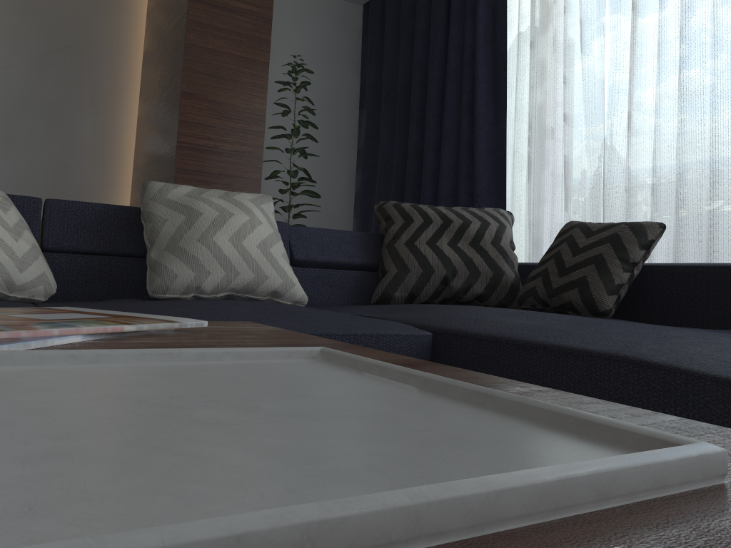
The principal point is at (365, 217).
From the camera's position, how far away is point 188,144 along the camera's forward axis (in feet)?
10.3

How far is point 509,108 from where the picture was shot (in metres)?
3.58

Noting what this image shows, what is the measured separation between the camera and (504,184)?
136 inches

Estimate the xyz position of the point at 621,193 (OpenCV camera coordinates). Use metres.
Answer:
(1.18, -0.11, 2.92)

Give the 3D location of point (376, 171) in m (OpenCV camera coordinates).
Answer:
(0.08, -0.34, 4.64)

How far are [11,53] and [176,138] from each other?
1.49 m

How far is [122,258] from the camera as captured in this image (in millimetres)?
1988

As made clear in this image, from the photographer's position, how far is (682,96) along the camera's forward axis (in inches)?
104

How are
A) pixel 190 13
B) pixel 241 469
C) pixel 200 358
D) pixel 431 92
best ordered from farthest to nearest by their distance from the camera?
pixel 431 92, pixel 190 13, pixel 200 358, pixel 241 469

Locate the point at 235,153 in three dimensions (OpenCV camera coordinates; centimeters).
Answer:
(-67, -33, 325)

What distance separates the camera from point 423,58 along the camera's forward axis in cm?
421

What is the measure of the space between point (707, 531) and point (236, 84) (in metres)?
3.29

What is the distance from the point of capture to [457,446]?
23cm

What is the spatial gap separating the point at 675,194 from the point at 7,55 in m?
3.72

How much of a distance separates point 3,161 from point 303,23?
7.29 ft

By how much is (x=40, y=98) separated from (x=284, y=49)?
165 centimetres

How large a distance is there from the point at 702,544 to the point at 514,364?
1204 millimetres

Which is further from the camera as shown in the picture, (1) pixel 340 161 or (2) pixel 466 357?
(1) pixel 340 161

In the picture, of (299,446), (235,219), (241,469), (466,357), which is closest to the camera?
(241,469)

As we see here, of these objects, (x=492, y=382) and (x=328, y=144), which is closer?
(x=492, y=382)

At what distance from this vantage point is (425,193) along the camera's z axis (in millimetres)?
3977

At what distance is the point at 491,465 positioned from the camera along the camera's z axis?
0.21m

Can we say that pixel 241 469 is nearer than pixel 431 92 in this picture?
Yes
